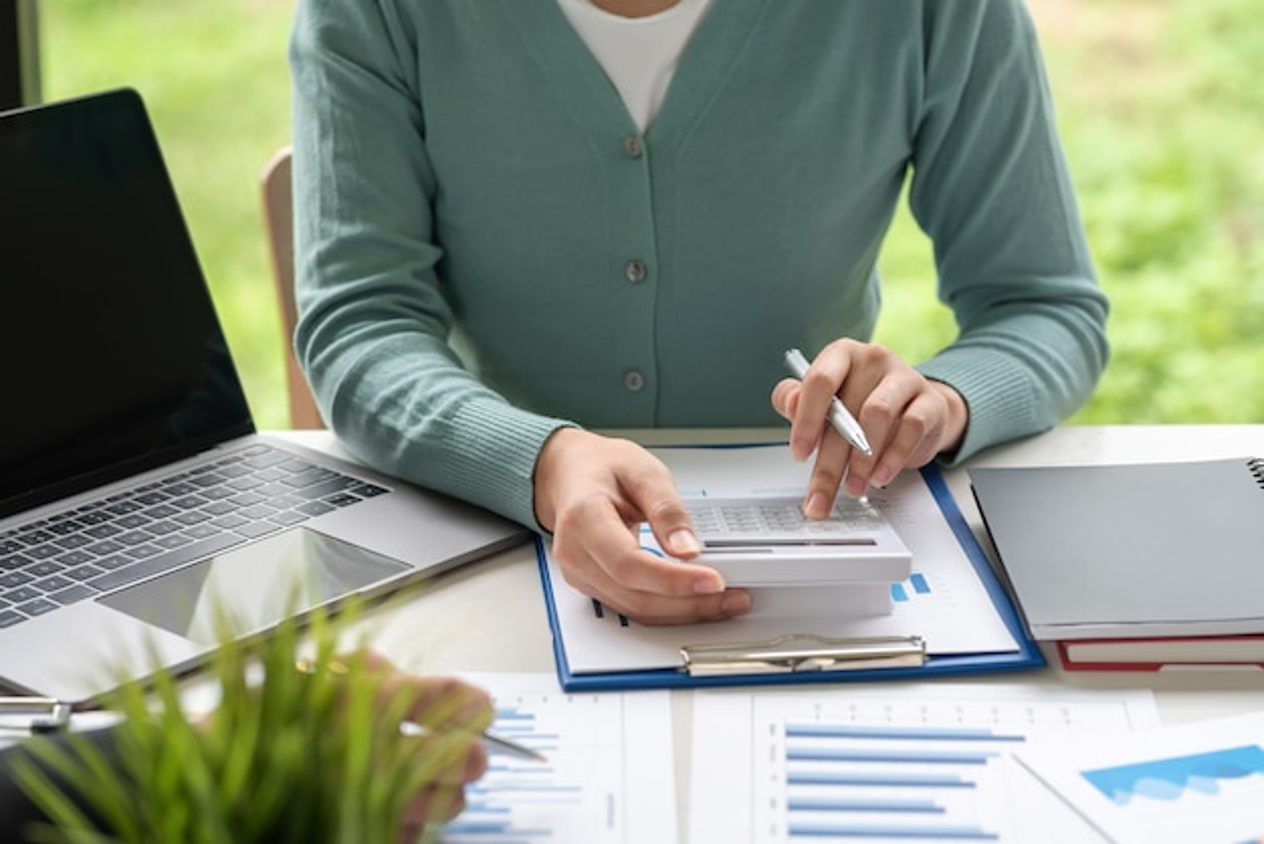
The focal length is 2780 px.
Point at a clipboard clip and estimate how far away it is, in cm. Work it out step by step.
Pixel: (804, 655)
Opposite edges: (681, 659), (925, 651)
Apparent span = √((925 - 681)² + (659 - 651)²) = 244 px
True span ≈ 11.4 cm
Depth = focal length × true span / apparent span = 2780 × 11.4 / 244 = 129.9 cm
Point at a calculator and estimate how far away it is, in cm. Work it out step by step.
Pixel: (798, 542)
Opposite edges: (699, 534), (911, 554)
Apparent span = √((911 - 699)² + (554 - 534)²) = 213 px
True span ≈ 10.2 cm
Depth = focal length × true span / apparent span = 2780 × 10.2 / 213 = 133.1 cm
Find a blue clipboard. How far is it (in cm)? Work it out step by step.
Pixel: (851, 675)
Opposite edges: (560, 667), (1016, 610)
Apparent span = √((1016 - 560)² + (667 - 610)²) = 460 px
True span ≈ 21.4 cm
Depth = focal length × true span / apparent span = 2780 × 21.4 / 460 = 129.3 cm
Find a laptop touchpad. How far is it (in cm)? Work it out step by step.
Pixel: (253, 584)
Opposite edges: (99, 600), (402, 564)
Apparent span = √((402 - 99)² + (600 - 564)²) = 305 px
True span ≈ 14.9 cm
Depth = focal length × true span / apparent span = 2780 × 14.9 / 305 = 135.8 cm
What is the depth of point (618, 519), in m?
1.335
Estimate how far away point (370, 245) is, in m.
1.578
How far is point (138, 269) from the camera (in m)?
1.505
